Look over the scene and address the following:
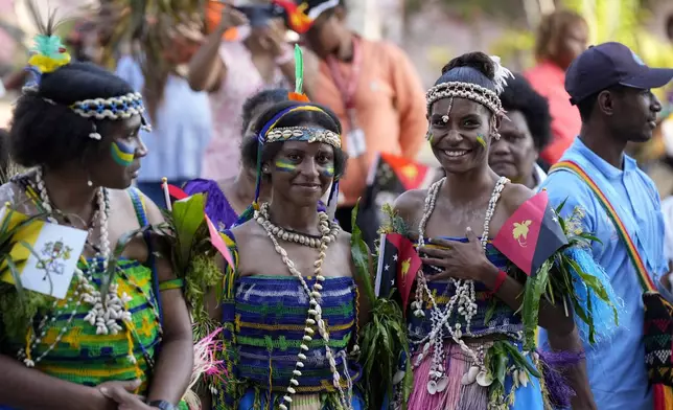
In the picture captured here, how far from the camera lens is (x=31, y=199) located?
6573 millimetres

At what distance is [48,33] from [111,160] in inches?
18.2

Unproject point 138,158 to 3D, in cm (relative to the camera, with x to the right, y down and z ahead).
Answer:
(-66, -15, 676)

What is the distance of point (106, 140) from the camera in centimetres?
659

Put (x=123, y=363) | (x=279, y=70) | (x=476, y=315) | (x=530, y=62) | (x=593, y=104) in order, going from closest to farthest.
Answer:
(x=123, y=363), (x=476, y=315), (x=593, y=104), (x=279, y=70), (x=530, y=62)

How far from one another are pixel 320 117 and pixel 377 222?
5.51 m

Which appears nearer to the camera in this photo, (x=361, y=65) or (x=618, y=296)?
(x=618, y=296)

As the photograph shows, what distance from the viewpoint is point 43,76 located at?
655 centimetres

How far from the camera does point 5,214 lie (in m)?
6.38

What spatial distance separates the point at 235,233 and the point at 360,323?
0.66m

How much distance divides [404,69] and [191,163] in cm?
180

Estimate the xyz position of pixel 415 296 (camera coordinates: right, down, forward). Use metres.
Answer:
(0.33, 0.38, 8.49)

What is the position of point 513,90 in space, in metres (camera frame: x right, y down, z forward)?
(0.98, -0.63, 11.23)

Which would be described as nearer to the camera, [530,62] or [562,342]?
[562,342]

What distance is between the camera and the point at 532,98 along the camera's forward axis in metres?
11.5

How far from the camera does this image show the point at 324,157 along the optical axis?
8298 millimetres

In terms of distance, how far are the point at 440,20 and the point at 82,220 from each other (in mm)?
37348

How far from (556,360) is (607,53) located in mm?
2150

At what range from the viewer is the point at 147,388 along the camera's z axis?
267 inches

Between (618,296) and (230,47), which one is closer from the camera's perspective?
(618,296)

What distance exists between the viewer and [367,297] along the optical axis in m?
8.47

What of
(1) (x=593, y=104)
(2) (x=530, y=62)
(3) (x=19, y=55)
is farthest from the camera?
(2) (x=530, y=62)

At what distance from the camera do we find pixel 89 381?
653 centimetres
